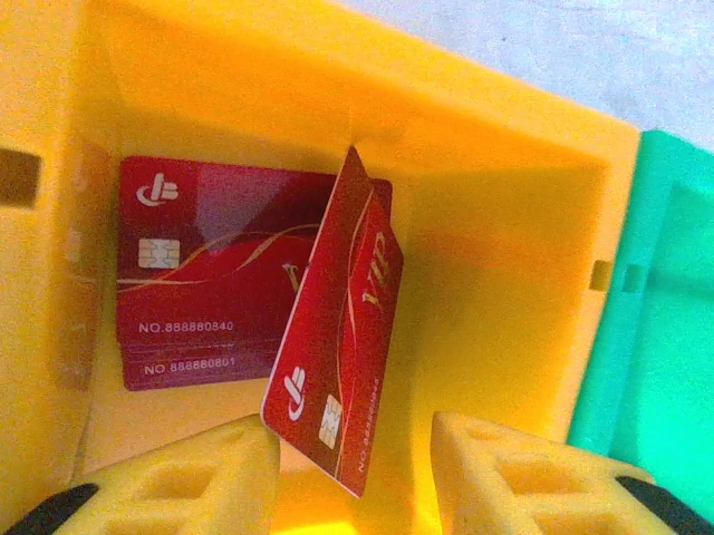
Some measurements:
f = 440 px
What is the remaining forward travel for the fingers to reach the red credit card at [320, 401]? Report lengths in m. 0.013
